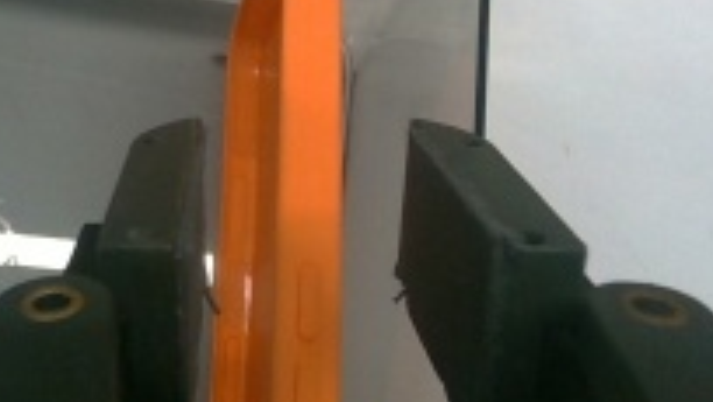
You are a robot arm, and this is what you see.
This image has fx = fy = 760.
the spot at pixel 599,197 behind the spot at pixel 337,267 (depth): 0.122m
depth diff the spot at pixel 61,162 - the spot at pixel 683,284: -0.036m
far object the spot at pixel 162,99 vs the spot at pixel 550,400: The spot at pixel 162,99
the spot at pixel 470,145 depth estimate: 0.098m
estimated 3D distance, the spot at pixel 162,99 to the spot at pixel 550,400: 0.156m
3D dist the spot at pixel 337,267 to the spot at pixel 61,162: 0.116m
